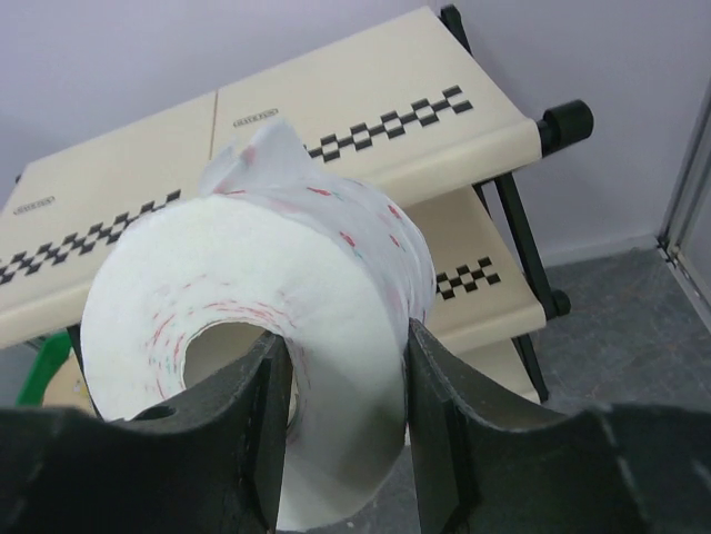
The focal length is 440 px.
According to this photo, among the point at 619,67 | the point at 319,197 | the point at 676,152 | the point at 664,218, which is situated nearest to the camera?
the point at 319,197

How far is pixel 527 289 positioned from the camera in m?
0.429

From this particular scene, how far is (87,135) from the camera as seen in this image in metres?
0.560

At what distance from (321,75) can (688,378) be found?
572 millimetres

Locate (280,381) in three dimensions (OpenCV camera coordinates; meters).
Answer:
(-0.018, 0.028, 0.109)

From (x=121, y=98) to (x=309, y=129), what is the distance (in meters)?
0.318

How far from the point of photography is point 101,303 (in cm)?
13.3

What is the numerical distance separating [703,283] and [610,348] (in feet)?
0.574

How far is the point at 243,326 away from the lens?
13.4cm

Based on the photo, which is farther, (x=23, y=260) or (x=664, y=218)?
(x=664, y=218)

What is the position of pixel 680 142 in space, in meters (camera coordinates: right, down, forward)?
(0.439, -0.168, 0.577)

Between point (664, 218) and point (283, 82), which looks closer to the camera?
point (283, 82)

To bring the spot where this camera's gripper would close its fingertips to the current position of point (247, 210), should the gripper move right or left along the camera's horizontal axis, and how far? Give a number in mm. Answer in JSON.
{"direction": "left", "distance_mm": 27}

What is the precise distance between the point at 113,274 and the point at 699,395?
0.656 meters

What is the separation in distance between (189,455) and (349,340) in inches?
2.79

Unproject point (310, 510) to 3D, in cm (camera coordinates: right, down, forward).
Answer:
(-1.3, 7.4, 13.1)

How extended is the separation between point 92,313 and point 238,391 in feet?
0.253

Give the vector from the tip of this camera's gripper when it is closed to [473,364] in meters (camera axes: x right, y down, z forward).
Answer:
(0.172, 0.116, 0.465)

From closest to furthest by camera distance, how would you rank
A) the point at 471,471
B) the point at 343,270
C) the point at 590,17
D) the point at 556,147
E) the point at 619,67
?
the point at 471,471
the point at 343,270
the point at 556,147
the point at 590,17
the point at 619,67

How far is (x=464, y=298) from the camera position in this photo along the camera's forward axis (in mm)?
446

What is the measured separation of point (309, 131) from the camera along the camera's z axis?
0.345 meters

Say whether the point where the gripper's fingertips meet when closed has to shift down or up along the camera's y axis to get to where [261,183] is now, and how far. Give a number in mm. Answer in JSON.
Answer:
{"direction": "up", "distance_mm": 50}

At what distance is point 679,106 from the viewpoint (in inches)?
21.19

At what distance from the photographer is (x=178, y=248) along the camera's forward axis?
12.5cm

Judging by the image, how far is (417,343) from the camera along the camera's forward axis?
118 mm

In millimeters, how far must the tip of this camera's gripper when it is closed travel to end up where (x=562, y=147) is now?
209

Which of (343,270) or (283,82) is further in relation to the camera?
(283,82)
